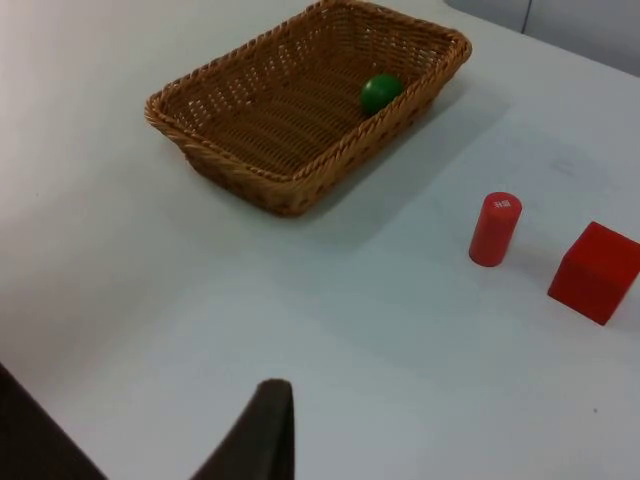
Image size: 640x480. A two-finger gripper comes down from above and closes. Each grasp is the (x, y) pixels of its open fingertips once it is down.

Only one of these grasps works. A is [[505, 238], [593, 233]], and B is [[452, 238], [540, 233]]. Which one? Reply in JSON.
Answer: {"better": "B", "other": "finger_hits_object"}

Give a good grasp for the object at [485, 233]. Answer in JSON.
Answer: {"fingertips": [[463, 223], [526, 240]]}

